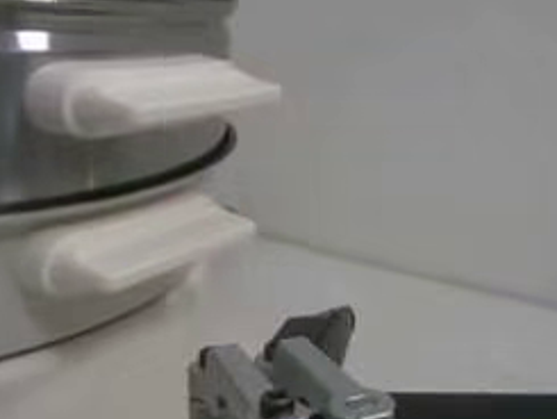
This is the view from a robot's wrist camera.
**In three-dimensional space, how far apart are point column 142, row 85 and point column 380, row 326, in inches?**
Approximately 12.2 inches.

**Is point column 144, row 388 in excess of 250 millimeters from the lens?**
Yep.

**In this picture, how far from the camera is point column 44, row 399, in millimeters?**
Approximately 319 millimeters.

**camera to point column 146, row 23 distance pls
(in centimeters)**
Approximately 30.1 centimeters.

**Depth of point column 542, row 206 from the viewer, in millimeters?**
Approximately 554 millimeters.

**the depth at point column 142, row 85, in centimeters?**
Approximately 27.4 centimeters.

